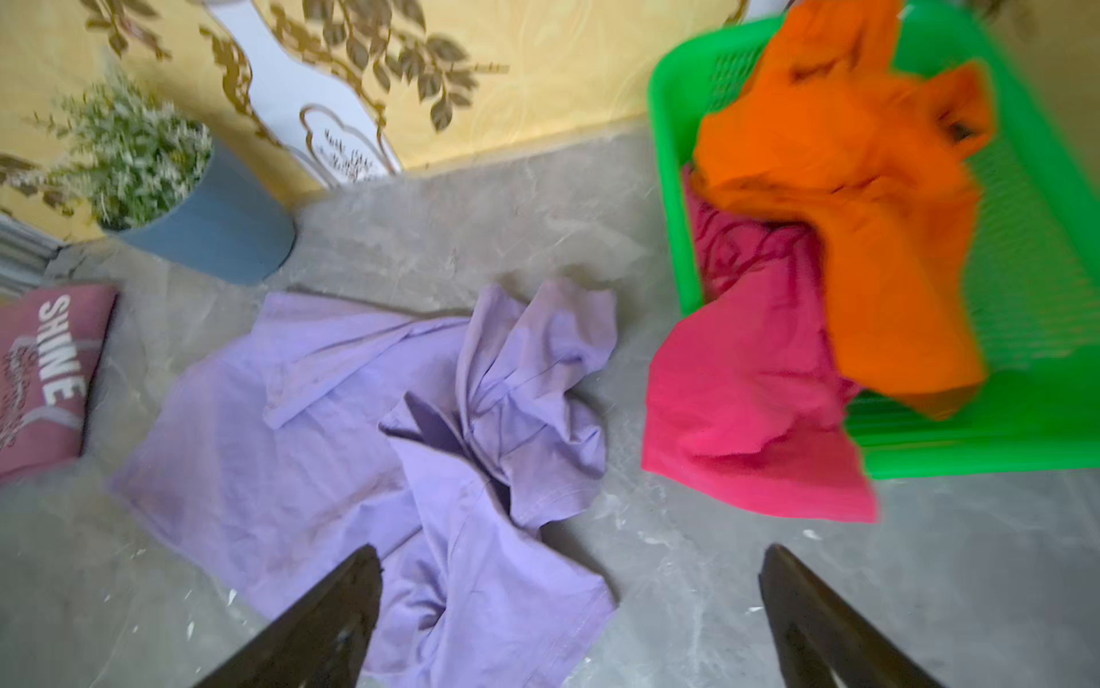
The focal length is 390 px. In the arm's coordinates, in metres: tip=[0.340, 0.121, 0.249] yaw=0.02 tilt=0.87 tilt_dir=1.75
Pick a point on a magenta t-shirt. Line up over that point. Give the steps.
Magenta t-shirt: at (743, 417)
Going straight down, the gripper lands at: (607, 532)
Error right in the image ≈ 0.090 m
Error up in the image ≈ 0.064 m
Image right, in the arm's axes = (cos(yaw), sin(yaw)) = (cos(0.02), sin(0.02)) = (1.000, 0.020)
Image up, in the arm's axes = (-sin(yaw), cos(yaw)) = (-0.020, 1.000)
Move = error right × image right + error up × image up = 0.090 × (1.000, 0.020) + 0.064 × (-0.020, 1.000) = (0.089, 0.066) m
New position = tip + move = (0.340, 0.121) + (0.089, 0.066) = (0.429, 0.187) m
Distance to move = √(0.089² + 0.066²) = 0.111 m
Lined up before the move (within 0.02 m)? 0.111 ≥ 0.02, so no
